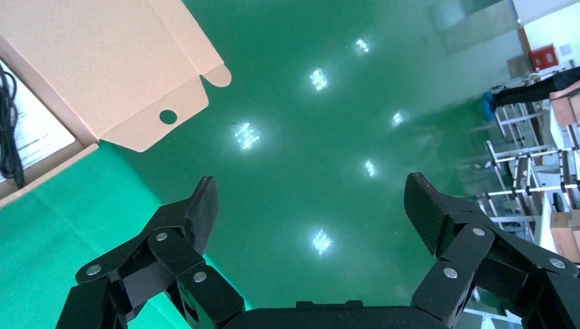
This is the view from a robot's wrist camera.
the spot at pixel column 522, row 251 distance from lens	9.1 centimeters
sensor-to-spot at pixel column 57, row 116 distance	38.7 centimeters
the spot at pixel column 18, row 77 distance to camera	36.7 centimeters
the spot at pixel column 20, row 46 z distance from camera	33.4 centimeters
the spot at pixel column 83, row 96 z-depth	36.6 centimeters
